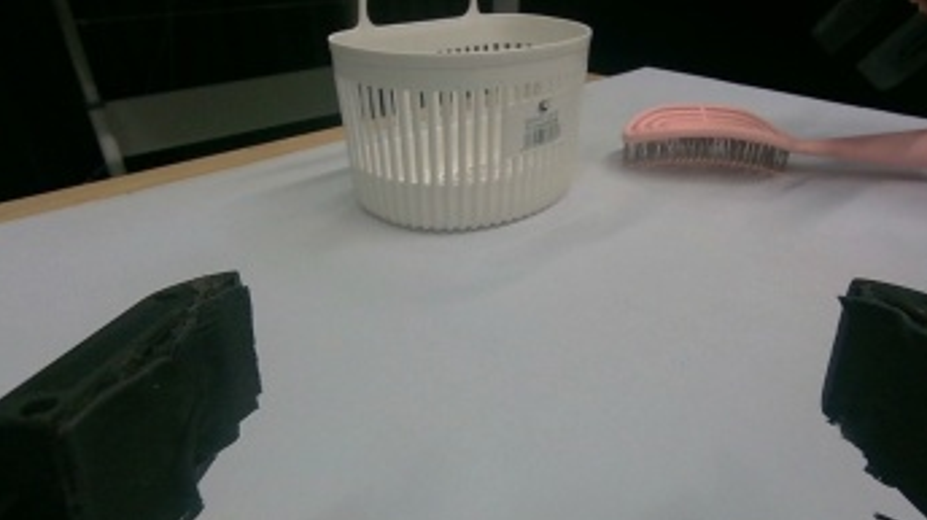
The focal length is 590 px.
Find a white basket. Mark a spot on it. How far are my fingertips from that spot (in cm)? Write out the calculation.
Where the fingertips would meet: at (532, 314), depth: about 11.4 cm
White basket: at (456, 87), depth: about 29.6 cm
Ahead = object depth - fingertip depth = 29.6 - 11.4 = 18.2 cm
Right of the fingertips: about -2.3 cm
Down from the fingertips: about -10.3 cm
Distance = sqrt(ahead^2 + right^2 + down^2) = sqrt(18.2^2 + (-2.3)^2 + (-10.3)^2) = 21.0 cm
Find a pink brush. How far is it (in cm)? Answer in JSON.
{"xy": [693, 133], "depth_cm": 41.2}
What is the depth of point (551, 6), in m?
1.53
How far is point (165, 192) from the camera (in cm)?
39.7
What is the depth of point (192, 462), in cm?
7.3
